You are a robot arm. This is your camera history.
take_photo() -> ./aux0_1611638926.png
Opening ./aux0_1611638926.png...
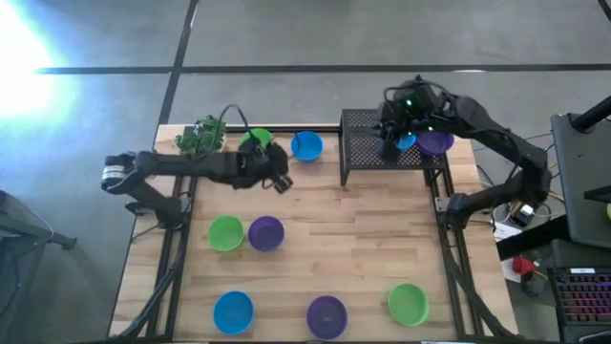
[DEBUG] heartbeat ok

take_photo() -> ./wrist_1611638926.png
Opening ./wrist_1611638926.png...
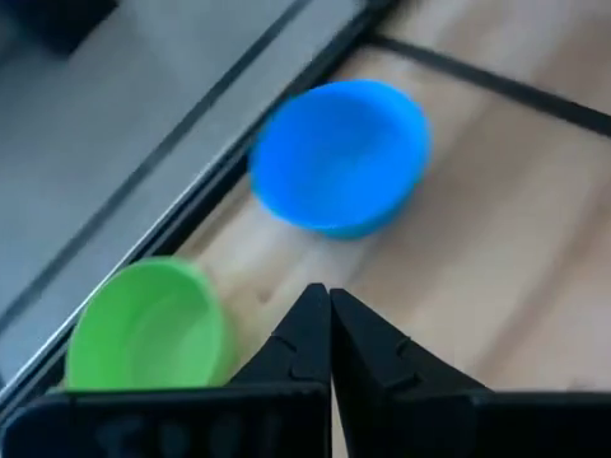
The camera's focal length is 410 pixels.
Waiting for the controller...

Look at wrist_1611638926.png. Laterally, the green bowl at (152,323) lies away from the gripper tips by 4.9 inches left.
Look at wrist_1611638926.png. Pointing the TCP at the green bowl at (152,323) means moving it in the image down.
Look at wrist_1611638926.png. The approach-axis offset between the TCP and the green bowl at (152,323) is 7.2 inches.
